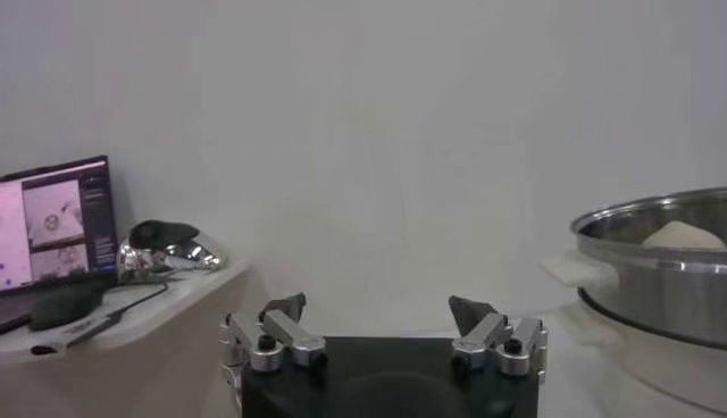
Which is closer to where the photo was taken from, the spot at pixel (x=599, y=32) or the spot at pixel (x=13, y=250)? spot at pixel (x=599, y=32)
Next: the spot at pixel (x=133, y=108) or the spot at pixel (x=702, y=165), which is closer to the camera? spot at pixel (x=702, y=165)
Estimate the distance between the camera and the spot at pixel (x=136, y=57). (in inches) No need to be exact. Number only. 29
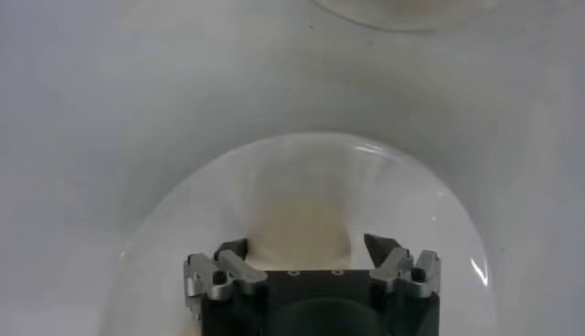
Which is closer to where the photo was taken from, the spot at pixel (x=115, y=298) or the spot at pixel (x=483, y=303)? spot at pixel (x=115, y=298)
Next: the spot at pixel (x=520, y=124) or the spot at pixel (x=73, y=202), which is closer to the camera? spot at pixel (x=73, y=202)
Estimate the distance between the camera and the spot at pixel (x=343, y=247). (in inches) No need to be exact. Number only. 10
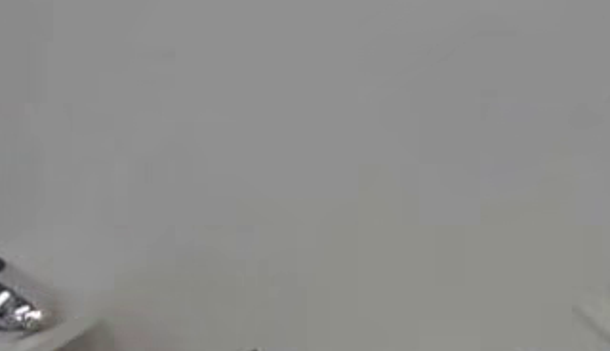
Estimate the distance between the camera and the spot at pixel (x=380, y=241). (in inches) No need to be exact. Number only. 28
